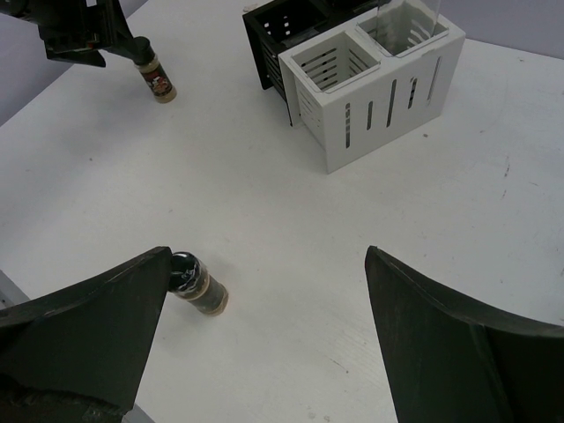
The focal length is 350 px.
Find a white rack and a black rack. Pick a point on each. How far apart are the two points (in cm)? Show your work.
White rack: pixel (359, 96), depth ≈ 38.5 cm
Black rack: pixel (283, 24), depth ≈ 49.4 cm
Difference in the image plane ≈ 16.6 cm
Depth difference = 49.4 - 38.5 = 10.9 cm
Straight-line distance = √(difference in the image plane² + depth difference²) = √(16.6² + 10.9²) = 19.9 cm
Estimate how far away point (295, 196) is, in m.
0.471
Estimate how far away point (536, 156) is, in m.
0.437
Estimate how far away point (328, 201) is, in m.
0.458
